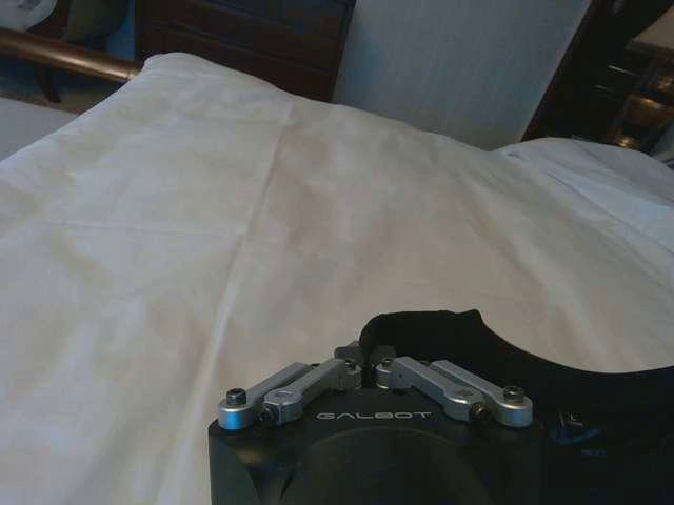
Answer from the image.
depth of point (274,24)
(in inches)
90.4 inches

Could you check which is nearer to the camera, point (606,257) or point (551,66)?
point (606,257)

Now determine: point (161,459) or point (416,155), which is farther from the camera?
point (416,155)

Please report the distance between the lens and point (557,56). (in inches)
115.5 inches

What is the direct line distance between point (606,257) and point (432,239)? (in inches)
12.7 inches

